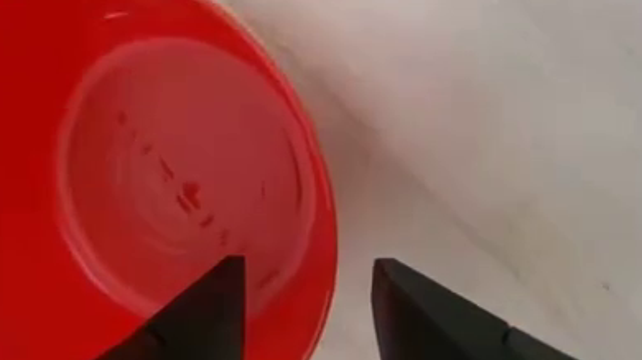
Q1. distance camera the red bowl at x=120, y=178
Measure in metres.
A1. 0.159m

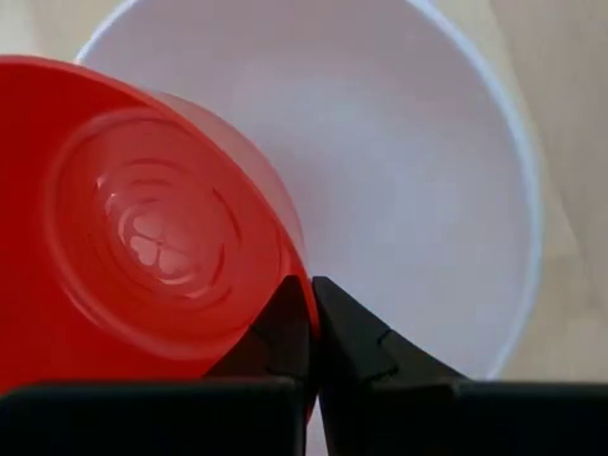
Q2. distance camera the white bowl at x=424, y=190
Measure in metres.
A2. 0.160m

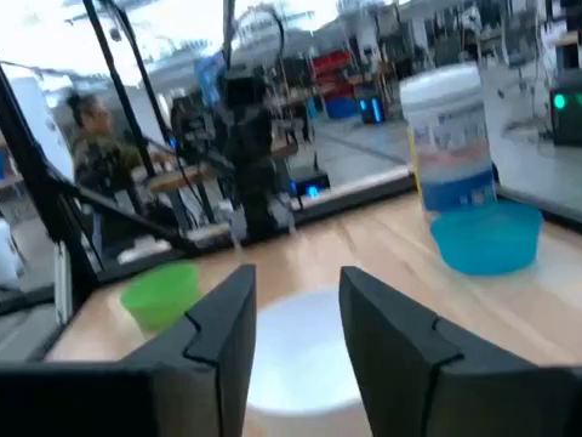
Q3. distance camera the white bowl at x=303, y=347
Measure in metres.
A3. 0.388m

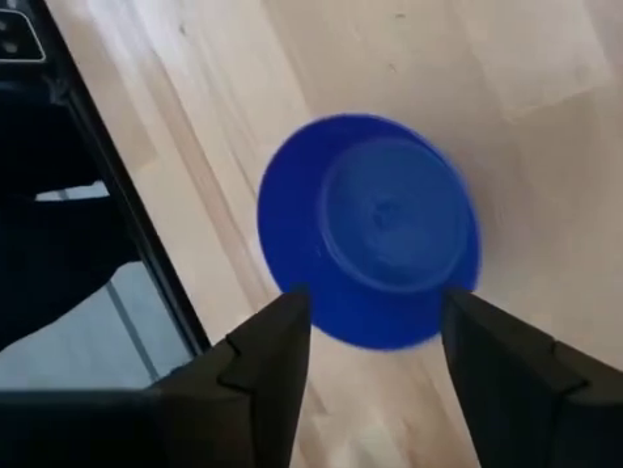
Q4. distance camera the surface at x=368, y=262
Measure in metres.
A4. 0.247m

